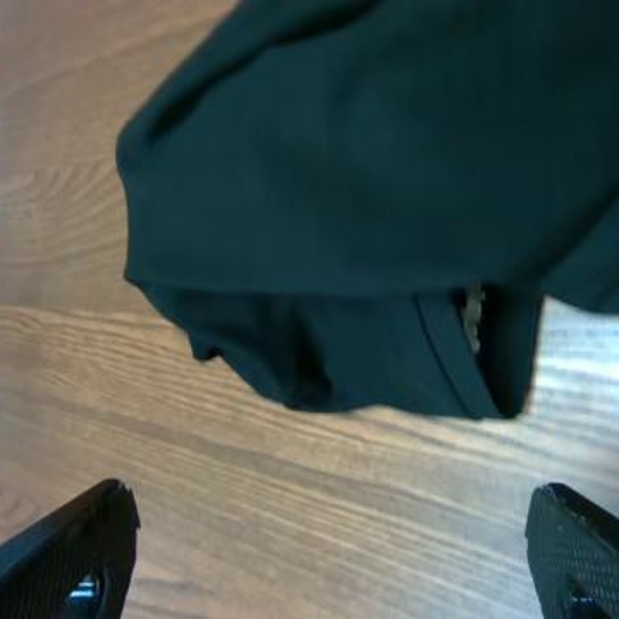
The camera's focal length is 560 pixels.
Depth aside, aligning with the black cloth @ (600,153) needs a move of 91mm right and 40mm up.
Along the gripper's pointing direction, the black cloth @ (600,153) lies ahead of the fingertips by 122mm.
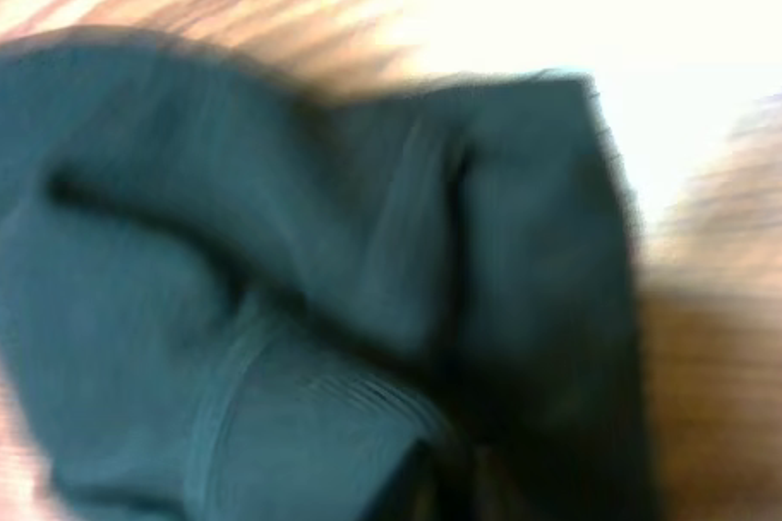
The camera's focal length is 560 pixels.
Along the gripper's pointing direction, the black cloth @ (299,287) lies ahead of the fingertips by 77mm.
